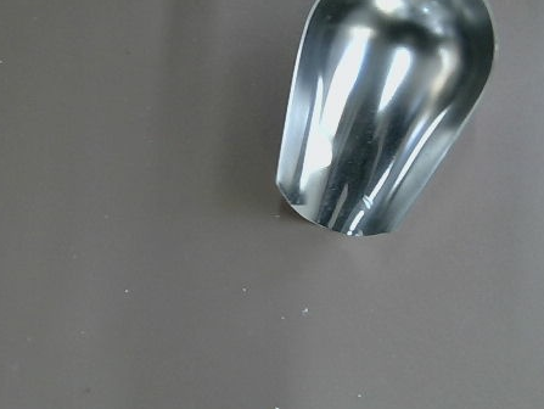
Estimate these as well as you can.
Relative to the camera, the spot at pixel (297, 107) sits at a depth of 28.7 centimeters.
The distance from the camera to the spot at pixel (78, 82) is 33.4 centimeters.
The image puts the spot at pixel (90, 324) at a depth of 32.5 centimeters.
